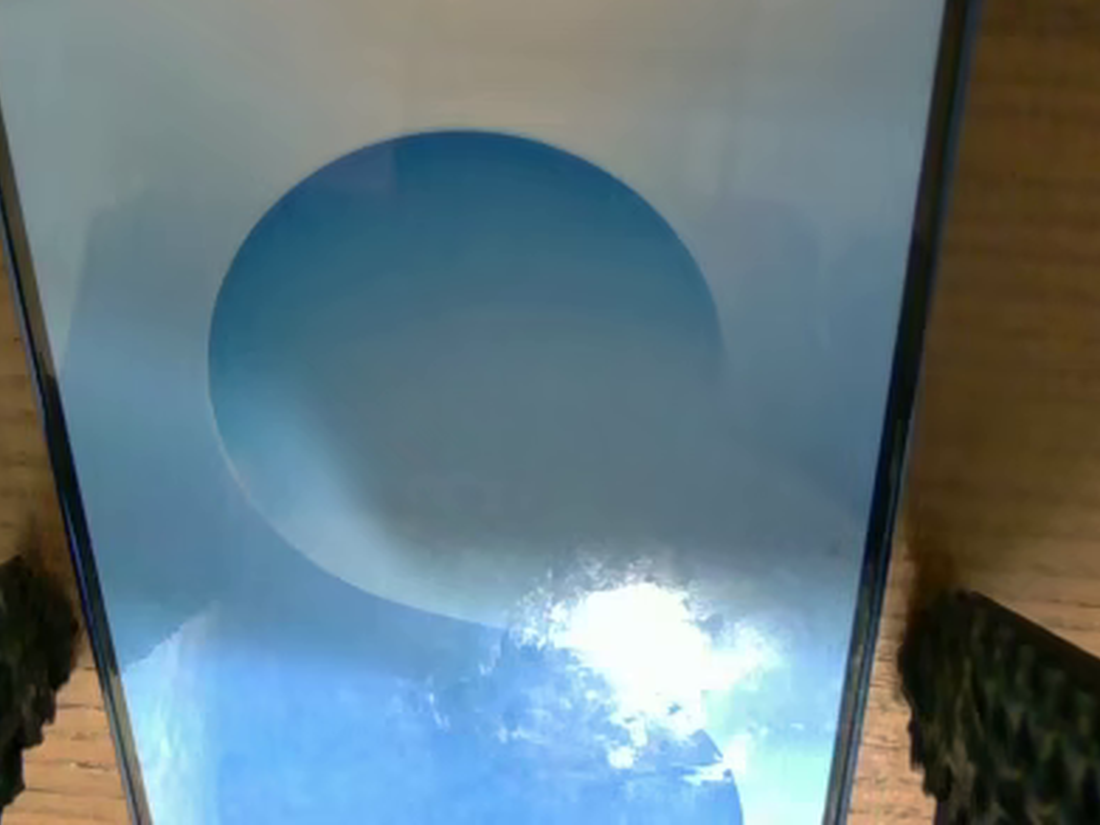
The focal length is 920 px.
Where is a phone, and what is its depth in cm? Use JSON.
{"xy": [465, 91], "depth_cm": 6.8}
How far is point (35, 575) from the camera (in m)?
0.096
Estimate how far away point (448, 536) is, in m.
0.083
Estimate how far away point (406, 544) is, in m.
0.083
